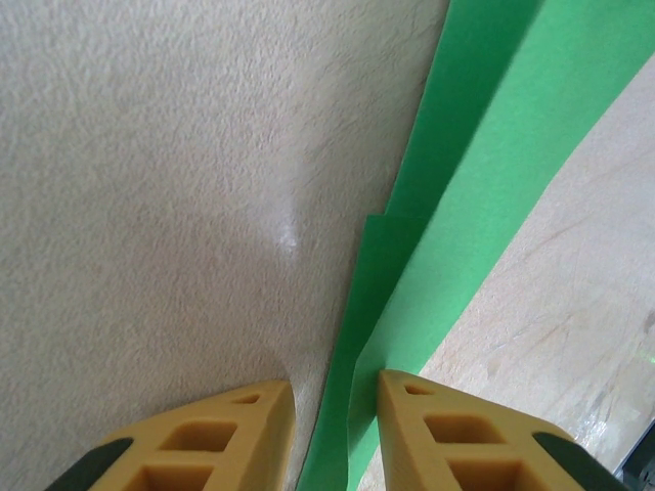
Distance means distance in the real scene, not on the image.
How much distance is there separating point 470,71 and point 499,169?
24mm

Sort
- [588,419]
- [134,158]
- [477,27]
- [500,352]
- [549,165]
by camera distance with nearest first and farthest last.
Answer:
[134,158], [477,27], [549,165], [500,352], [588,419]

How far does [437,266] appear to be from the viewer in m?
0.092

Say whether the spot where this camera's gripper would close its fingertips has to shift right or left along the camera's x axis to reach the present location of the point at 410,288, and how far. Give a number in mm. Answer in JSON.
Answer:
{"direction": "right", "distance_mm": 19}

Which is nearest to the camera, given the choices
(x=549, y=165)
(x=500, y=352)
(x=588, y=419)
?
(x=549, y=165)

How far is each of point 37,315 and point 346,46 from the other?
0.069 m

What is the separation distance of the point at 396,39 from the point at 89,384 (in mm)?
85

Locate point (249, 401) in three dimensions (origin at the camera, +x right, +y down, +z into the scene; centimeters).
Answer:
(-1.5, 3.1, 7.9)

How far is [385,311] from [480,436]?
1.19 inches

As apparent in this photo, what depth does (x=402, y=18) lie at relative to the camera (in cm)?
7.8

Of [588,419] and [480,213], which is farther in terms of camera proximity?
[588,419]

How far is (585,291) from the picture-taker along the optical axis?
0.528 feet

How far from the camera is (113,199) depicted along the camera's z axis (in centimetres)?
6.1

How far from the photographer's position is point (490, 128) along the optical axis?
0.290ft

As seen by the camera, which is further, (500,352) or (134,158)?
(500,352)

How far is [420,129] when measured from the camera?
0.084m

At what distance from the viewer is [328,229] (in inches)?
3.31

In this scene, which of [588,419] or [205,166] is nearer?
[205,166]

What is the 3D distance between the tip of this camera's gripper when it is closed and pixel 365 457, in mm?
28

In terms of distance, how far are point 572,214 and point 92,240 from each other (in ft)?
0.470

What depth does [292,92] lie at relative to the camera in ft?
0.233

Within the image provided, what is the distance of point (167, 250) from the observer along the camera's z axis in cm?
6.8

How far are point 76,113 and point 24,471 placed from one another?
59mm

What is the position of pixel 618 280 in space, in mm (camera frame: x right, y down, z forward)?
(131, 17, 176)

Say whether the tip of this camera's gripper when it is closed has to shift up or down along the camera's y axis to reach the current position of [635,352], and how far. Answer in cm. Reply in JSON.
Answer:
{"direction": "down", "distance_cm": 2.7}

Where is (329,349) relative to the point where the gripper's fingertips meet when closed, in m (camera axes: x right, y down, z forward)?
(0.001, -0.009, 0.001)

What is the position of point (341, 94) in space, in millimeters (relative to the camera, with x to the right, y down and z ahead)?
(3, -28, 76)
